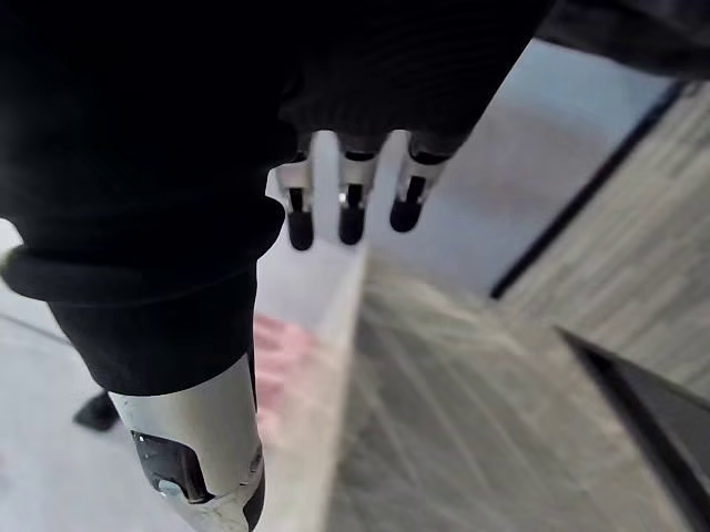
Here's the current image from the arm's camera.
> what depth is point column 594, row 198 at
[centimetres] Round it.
Somewhere near 118 centimetres.
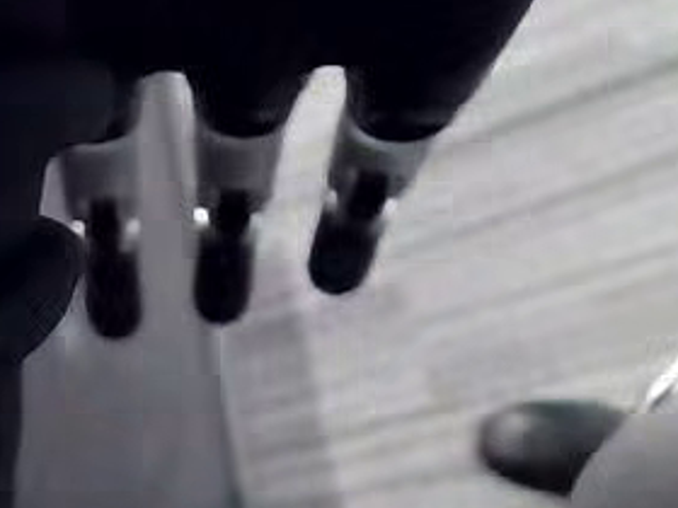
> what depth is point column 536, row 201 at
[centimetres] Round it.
Somewhere near 67 centimetres.
